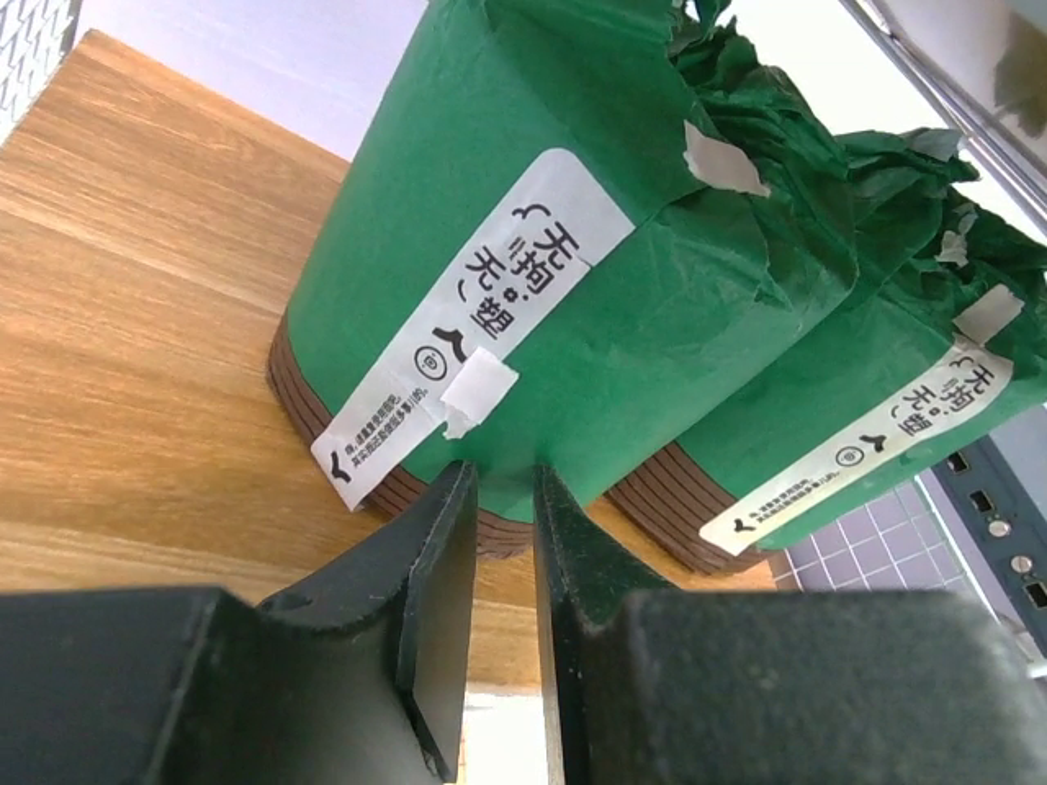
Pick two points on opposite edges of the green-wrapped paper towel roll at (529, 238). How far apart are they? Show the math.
Real span ≈ 13.7 cm
Opposite edges: (296, 422), (757, 60)
Span in the image = √((757 - 296)² + (422 - 60)²) = 586 px
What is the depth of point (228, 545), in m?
0.142
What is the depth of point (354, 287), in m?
0.140
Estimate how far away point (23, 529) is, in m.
0.120
